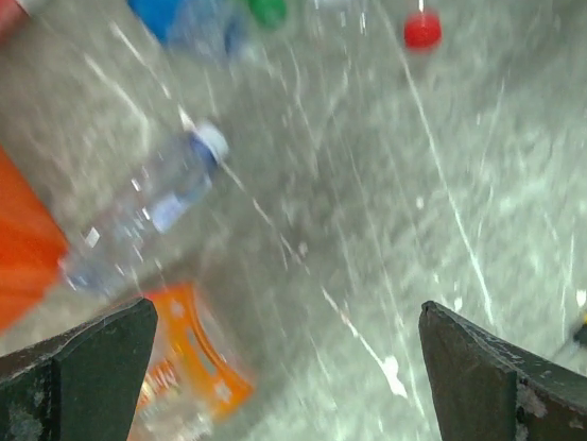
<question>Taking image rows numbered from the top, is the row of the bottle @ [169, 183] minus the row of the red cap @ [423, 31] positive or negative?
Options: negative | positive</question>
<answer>positive</answer>
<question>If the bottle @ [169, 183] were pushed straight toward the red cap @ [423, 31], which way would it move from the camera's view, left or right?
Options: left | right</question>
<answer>right</answer>
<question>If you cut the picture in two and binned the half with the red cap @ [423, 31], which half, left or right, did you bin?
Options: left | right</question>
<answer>right</answer>
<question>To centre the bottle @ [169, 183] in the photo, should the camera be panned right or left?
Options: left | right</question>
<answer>left</answer>
